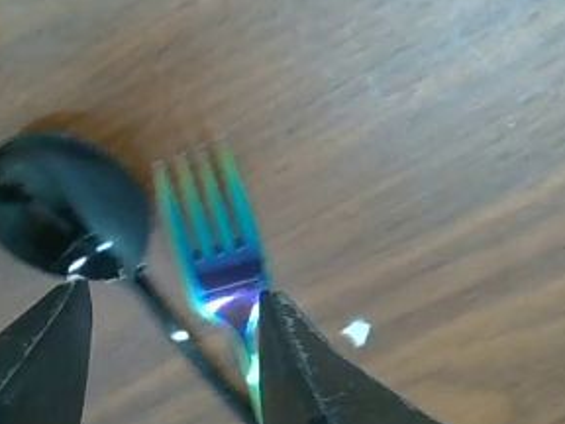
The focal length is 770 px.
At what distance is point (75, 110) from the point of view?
19.5cm

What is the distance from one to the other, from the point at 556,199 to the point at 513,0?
5.9cm

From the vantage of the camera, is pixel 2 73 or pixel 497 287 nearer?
pixel 2 73

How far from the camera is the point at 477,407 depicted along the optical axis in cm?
24.7

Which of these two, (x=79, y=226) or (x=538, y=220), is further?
(x=538, y=220)

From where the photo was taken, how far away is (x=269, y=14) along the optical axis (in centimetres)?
19.4

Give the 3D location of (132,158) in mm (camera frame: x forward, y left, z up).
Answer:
(202, 40, 14)

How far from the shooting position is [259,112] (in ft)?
0.665

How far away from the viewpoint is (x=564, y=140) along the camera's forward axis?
8.66 inches

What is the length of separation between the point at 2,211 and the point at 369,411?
12.3 centimetres

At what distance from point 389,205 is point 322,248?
0.073ft

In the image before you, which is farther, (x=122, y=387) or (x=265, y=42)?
(x=122, y=387)

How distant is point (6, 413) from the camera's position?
0.083 m

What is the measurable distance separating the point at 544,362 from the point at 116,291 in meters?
0.133

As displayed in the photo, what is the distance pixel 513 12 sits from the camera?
204 millimetres

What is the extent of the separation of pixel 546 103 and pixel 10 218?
0.146 m

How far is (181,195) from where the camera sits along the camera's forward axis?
0.206 m

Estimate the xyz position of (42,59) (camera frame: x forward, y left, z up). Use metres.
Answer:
(0.189, 0.061, 0.039)

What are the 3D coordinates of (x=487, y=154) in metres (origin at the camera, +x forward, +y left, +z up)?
(0.218, -0.056, 0.016)

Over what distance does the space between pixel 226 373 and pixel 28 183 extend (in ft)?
0.284

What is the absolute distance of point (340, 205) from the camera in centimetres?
21.6
